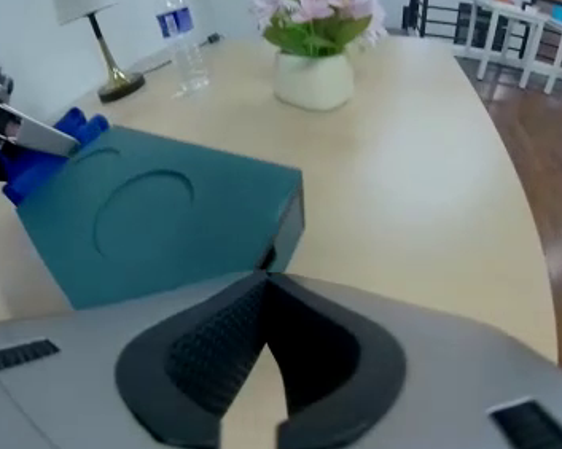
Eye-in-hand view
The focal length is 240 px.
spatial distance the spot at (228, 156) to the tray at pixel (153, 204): 6.6 centimetres
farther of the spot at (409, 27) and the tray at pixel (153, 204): the spot at (409, 27)
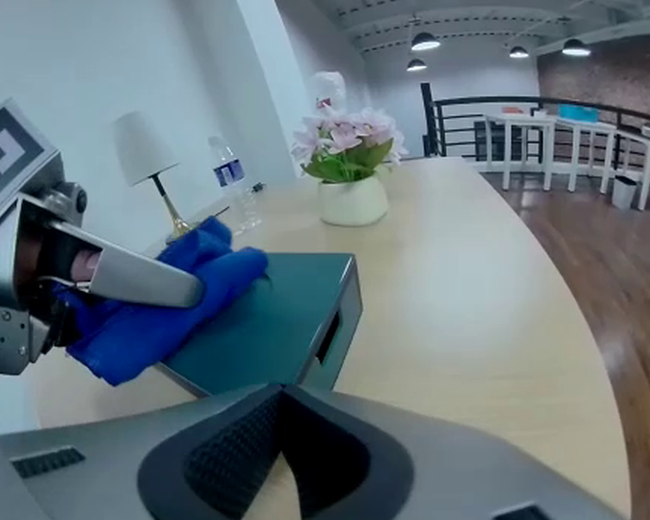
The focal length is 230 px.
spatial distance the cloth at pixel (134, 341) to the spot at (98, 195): 78.0 centimetres
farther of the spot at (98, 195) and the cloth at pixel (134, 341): the spot at (98, 195)
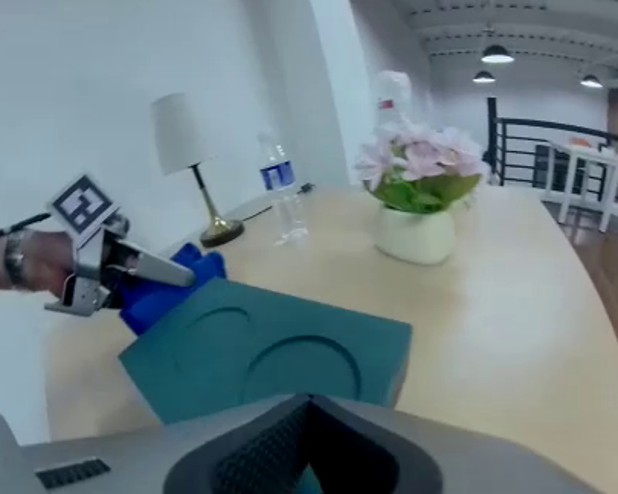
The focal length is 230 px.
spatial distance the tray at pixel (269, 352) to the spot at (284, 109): 125.5 centimetres
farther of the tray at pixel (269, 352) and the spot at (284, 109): the spot at (284, 109)
